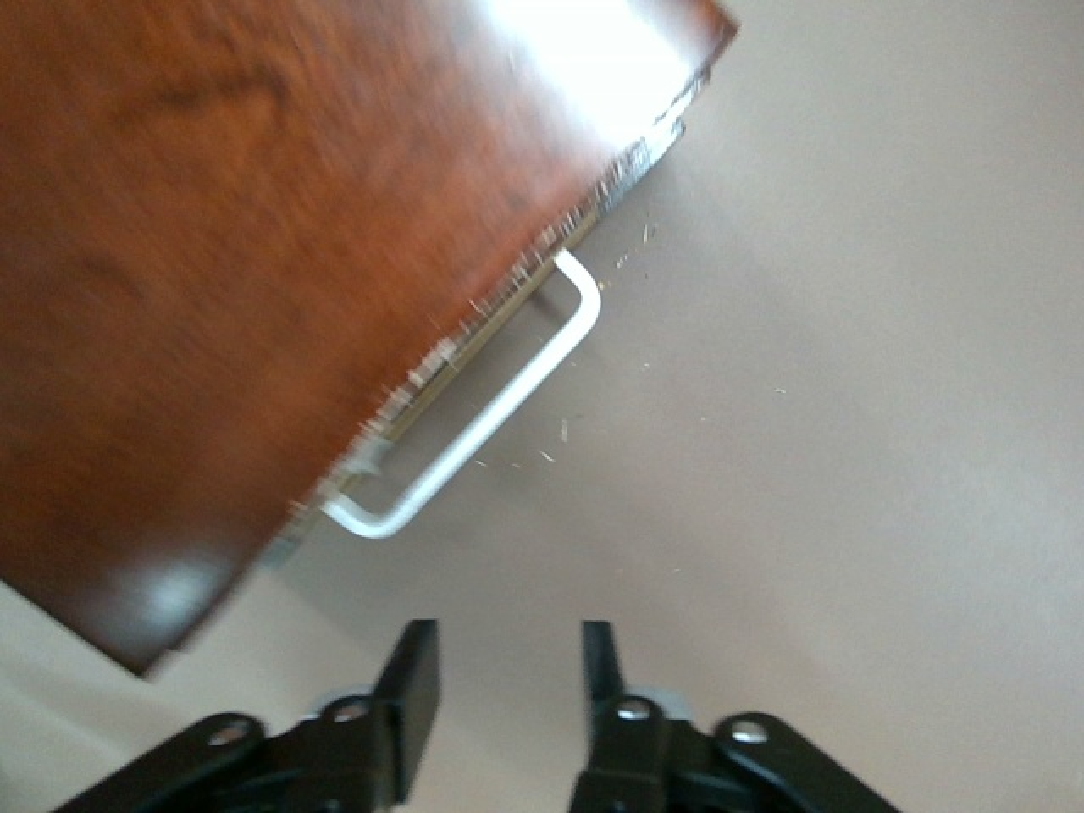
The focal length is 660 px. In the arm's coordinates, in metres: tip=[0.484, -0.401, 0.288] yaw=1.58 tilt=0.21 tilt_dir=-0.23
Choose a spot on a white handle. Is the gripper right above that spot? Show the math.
White handle: pixel (378, 525)
Going straight down, the gripper lands at: (554, 375)
Offset right in the image ≈ -0.098 m
Offset up in the image ≈ -0.061 m
Image right, in the arm's axes = (cos(yaw), sin(yaw)) = (cos(1.58), sin(1.58)) = (-0.009, 1.000)
Image up, in the arm's axes = (-sin(yaw), cos(yaw)) = (-1.000, -0.009)
Move = offset right × image right + offset up × image up = -0.098 × (-0.009, 1.000) + (-0.061) × (-1.000, -0.009) = (0.062, -0.097) m
Goal = tip + move = (0.484, -0.401) + (0.062, -0.097) = (0.546, -0.498) m
Length of the move = √(0.062² + (-0.097)²) = 0.115 m
Lined up (within 0.02 m)? 0.115 ≥ 0.02, so no
